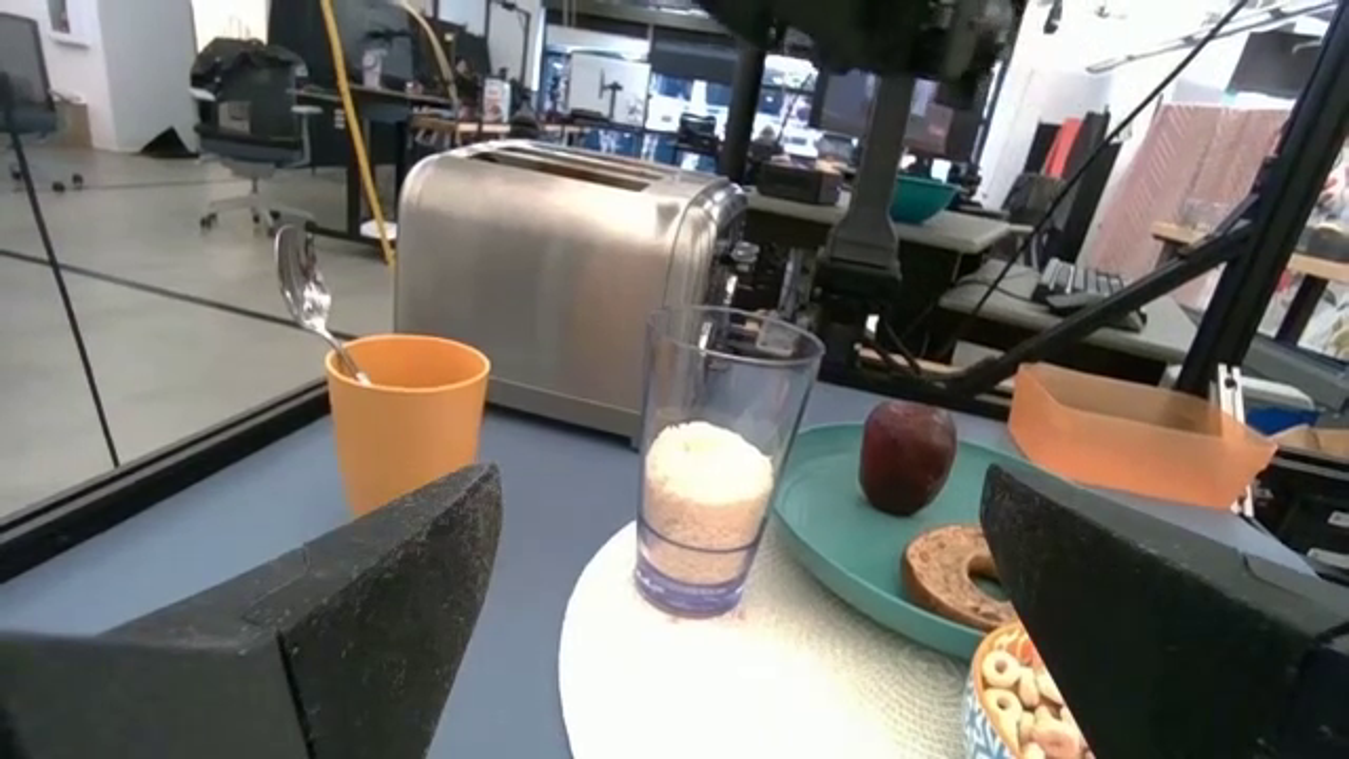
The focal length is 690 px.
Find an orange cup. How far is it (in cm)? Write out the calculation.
Location: (405, 418)
Opposite edges: (333, 430), (484, 411)
Size in pixels = √((484 − 333)² + (430 − 411)²) = 152 px
Actual size ≈ 7.5 cm
Distance from the camera = focal length × actual size ÷ size in pixels = 690 × 7.5 ÷ 152 = 34.0 cm
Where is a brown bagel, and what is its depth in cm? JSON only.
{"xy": [949, 555], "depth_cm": 41.3}
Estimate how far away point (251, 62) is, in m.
3.790
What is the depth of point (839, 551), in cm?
44.3
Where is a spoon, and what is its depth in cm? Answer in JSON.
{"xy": [306, 294], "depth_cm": 33.9}
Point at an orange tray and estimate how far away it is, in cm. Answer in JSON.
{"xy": [1135, 439], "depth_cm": 60.1}
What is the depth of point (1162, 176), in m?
3.575
